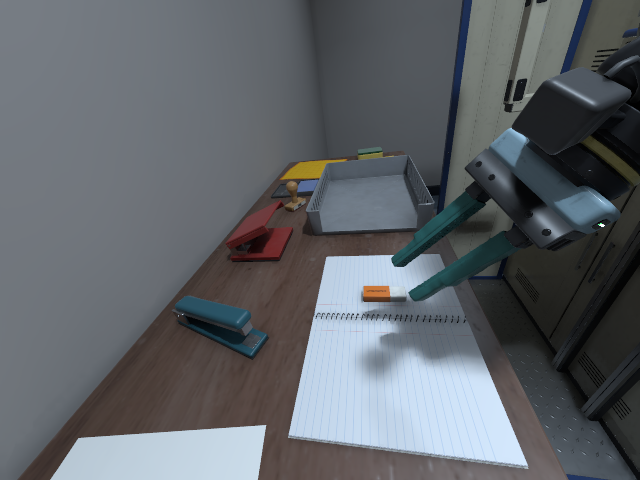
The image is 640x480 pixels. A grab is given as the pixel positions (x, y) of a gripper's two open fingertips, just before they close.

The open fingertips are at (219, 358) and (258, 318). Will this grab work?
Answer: No

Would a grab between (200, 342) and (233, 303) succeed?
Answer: Yes

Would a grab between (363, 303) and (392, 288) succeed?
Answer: No

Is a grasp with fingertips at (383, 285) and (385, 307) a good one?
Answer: Yes

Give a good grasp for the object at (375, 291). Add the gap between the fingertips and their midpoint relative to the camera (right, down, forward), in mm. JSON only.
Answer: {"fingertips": [[358, 301], [410, 289]], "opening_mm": 81, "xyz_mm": [96, 83, 370]}

